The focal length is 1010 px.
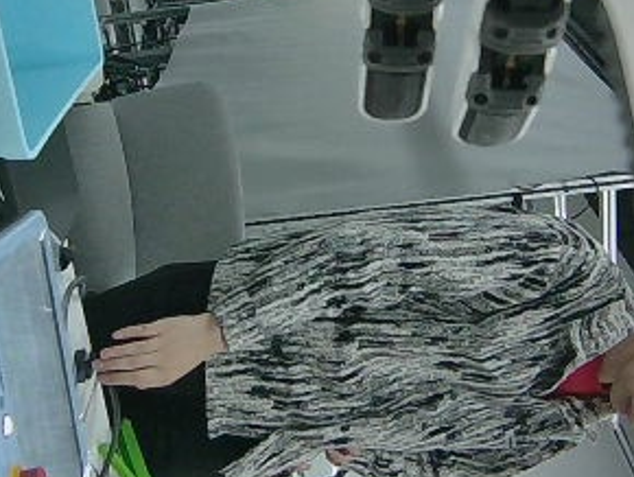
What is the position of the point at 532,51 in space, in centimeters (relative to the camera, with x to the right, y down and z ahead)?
(5.1, -4.4, 23.6)

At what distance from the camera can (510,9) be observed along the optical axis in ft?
0.73

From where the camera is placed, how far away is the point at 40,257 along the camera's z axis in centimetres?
88.8

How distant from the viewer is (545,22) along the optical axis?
22.5 centimetres

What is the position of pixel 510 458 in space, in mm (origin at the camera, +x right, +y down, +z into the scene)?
(350, 395, 1881)

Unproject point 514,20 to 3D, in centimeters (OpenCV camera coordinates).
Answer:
(4.4, -4.9, 22.4)

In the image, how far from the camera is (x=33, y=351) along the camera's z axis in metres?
0.86

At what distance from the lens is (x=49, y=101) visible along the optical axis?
692mm

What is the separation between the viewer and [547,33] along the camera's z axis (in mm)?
230

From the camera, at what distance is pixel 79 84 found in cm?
73.5

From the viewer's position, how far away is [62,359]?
92.7cm

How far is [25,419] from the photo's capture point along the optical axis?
0.81 metres
